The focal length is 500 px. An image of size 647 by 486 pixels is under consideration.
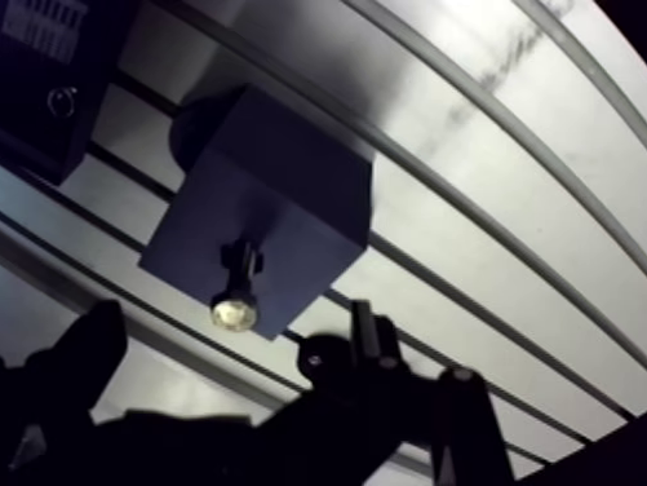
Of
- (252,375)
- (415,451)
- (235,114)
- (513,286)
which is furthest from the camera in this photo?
(415,451)

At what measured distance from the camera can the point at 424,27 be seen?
20.2 centimetres

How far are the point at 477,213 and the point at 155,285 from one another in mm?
211

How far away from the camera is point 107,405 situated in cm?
41.1

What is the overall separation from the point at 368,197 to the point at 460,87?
0.07 m

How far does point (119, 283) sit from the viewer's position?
1.064ft

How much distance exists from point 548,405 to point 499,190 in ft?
0.70

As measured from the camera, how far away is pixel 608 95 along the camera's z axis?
212 millimetres

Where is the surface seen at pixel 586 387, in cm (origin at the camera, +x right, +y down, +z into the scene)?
(21.4, 11.5, 34.8)

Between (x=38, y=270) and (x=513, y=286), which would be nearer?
(x=513, y=286)

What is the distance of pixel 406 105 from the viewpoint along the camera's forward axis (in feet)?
0.74

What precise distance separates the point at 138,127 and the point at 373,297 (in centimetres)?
17.1

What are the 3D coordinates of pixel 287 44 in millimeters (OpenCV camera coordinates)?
(-17, -91, 214)

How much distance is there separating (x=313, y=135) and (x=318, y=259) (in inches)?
2.54

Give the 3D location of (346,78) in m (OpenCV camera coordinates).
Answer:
(0.011, -0.077, 0.222)

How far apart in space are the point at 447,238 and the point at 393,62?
0.343 ft

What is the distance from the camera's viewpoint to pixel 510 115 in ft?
0.75

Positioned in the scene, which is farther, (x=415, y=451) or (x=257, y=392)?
(x=415, y=451)

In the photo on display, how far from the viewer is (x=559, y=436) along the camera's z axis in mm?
386

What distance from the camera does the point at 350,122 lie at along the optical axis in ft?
0.79

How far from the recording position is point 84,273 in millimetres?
327

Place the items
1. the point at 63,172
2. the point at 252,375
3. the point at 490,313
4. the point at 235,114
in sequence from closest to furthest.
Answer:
the point at 235,114 < the point at 63,172 < the point at 490,313 < the point at 252,375

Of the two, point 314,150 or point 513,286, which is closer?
point 314,150
